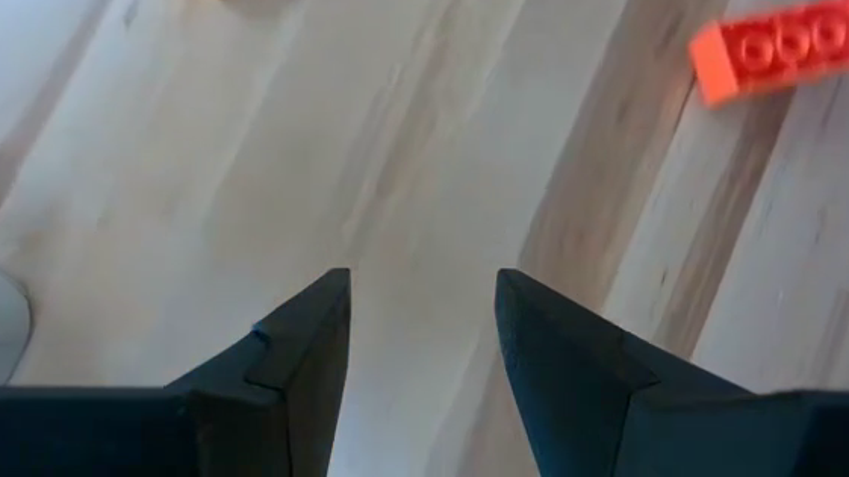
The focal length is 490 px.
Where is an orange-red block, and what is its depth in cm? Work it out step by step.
Position in the image: (780, 44)
Edges: (773, 12), (791, 85)
Apparent size = √((791 - 773)² + (85 - 12)²) = 75 px
Real size ≈ 3.2 cm
Distance = focal length · real size / apparent size = 490 · 3.2 / 75 = 20.9 cm
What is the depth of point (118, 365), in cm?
21.9
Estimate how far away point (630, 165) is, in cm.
22.6
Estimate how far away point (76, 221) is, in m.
0.224
